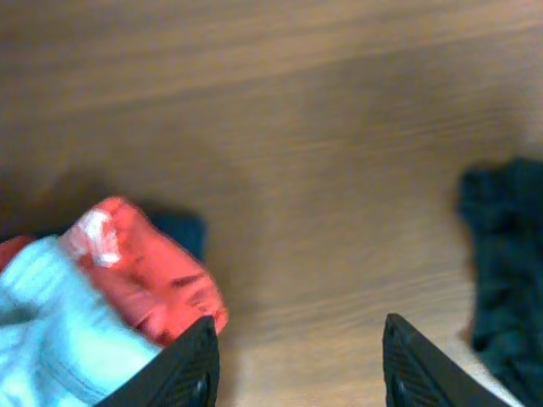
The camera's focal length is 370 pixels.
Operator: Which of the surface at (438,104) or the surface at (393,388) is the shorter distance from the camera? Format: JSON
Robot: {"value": "surface at (393,388)"}
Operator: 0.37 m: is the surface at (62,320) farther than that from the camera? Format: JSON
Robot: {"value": false}
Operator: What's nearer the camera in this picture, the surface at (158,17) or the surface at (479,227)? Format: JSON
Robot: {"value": "surface at (479,227)"}
